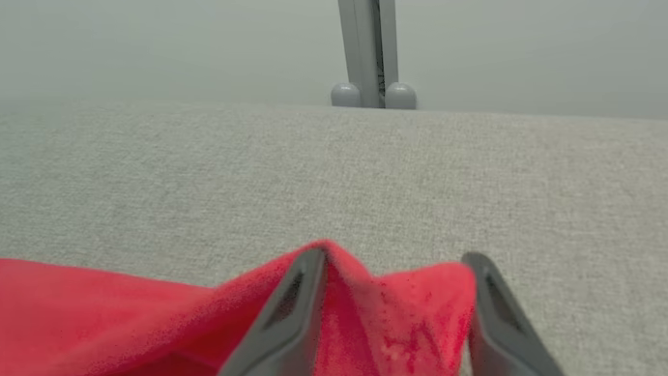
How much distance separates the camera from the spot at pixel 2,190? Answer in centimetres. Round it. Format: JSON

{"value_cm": 27}

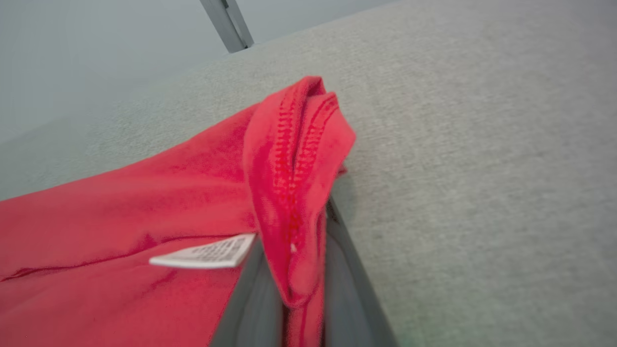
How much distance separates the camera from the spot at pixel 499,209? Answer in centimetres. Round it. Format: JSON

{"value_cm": 10}

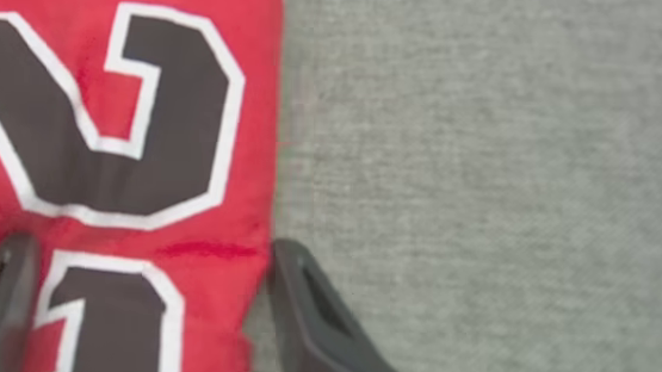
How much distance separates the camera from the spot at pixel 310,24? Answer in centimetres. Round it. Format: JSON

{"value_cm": 13}

